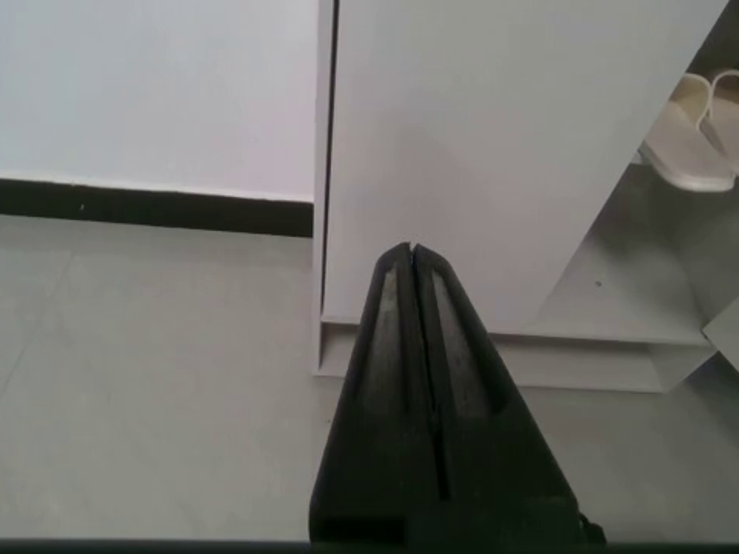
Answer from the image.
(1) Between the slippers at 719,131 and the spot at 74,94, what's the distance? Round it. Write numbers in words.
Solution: Sixty-five centimetres.
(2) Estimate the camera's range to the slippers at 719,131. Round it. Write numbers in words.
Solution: Forty-two centimetres.
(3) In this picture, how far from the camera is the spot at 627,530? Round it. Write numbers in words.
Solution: Fifty-two centimetres.
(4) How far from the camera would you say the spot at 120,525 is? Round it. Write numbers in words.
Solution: Forty-six centimetres.
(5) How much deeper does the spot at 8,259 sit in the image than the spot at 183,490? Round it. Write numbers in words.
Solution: Fourteen centimetres.
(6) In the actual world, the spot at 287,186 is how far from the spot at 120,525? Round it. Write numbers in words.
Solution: Forty-two centimetres.
